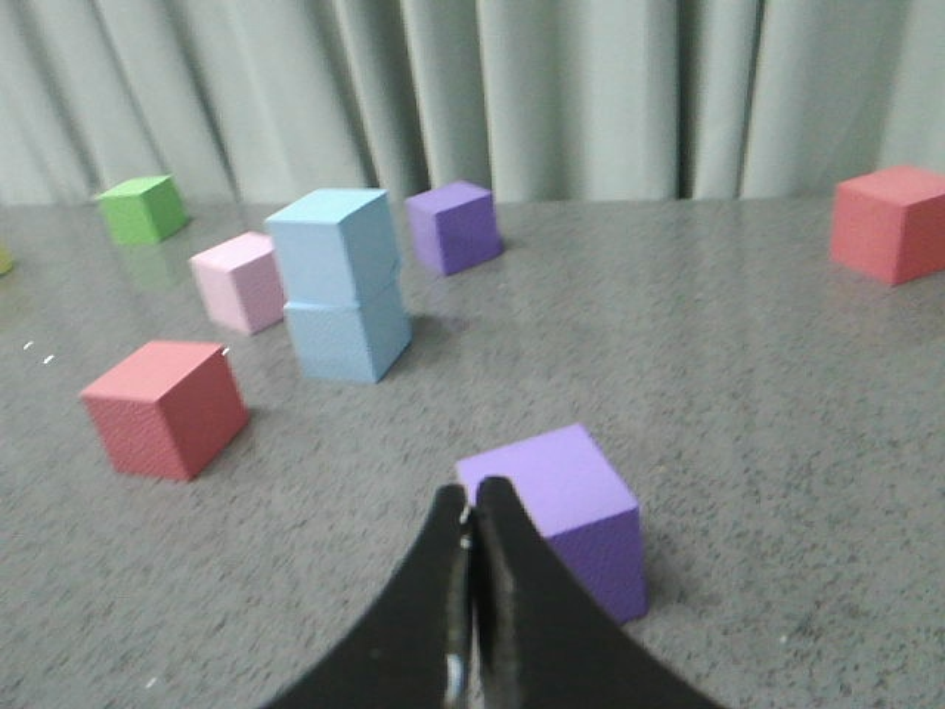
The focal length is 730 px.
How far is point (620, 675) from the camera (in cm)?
6.4
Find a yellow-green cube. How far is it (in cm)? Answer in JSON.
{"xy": [142, 210], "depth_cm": 83.4}
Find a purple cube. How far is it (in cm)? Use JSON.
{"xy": [451, 217], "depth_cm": 62.9}
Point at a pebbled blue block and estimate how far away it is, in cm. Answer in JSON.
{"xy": [332, 237], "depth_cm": 45.7}
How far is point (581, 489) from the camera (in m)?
0.30
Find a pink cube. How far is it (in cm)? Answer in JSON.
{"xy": [234, 273], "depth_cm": 58.1}
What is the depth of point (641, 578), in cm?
30.2
